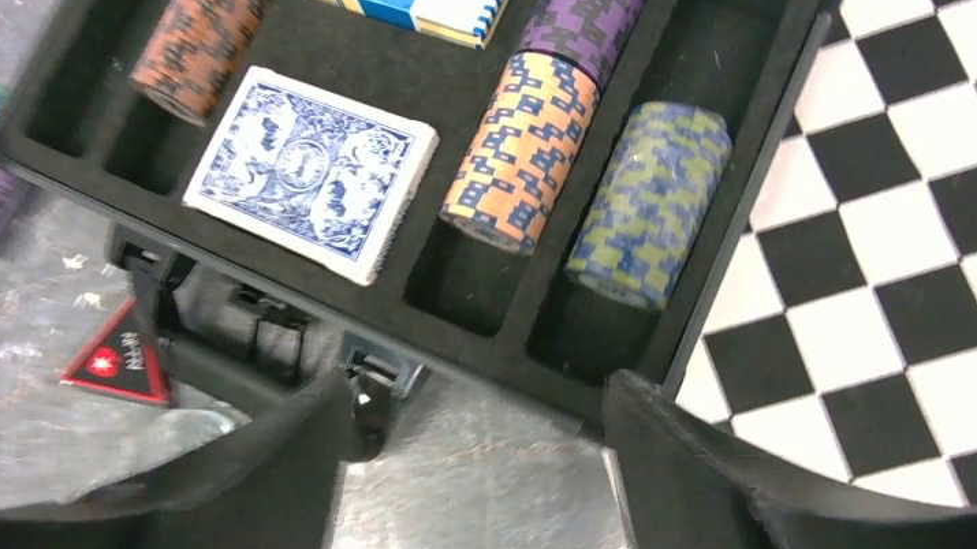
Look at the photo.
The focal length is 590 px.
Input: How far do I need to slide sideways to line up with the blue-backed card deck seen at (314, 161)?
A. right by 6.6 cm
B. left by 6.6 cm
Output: B.
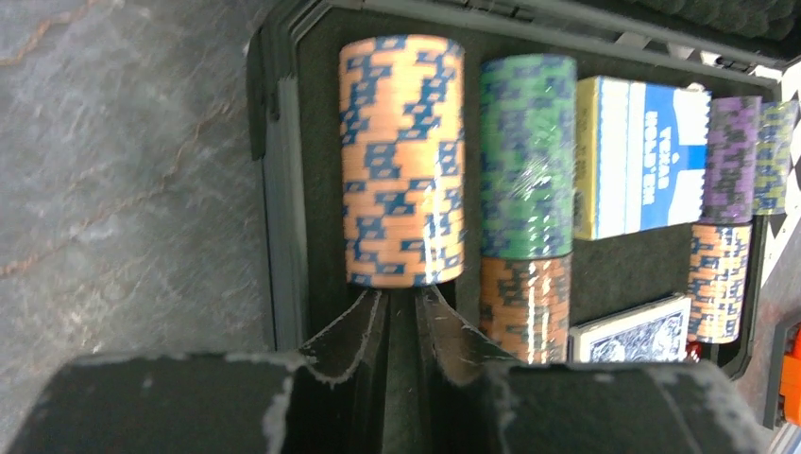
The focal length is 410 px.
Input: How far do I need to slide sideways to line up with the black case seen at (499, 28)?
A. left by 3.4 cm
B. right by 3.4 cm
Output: B.
